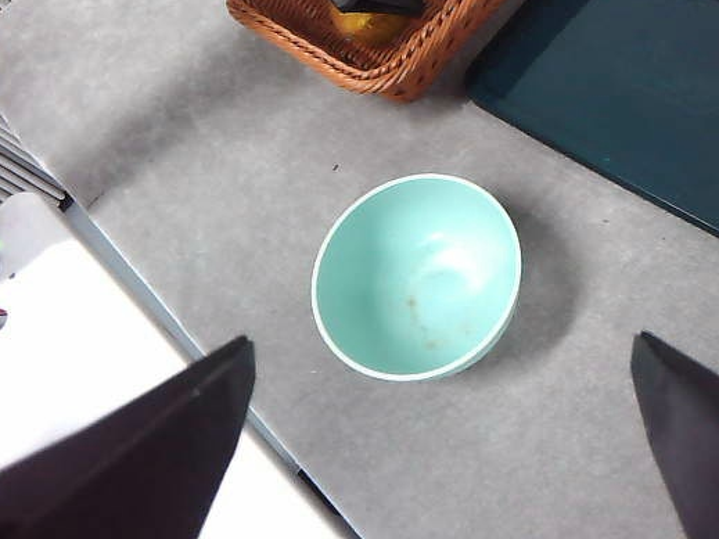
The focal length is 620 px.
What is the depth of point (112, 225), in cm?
49.5
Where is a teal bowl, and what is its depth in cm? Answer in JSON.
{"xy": [419, 268], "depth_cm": 39.9}
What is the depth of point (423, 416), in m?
0.358
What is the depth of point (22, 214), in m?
0.526
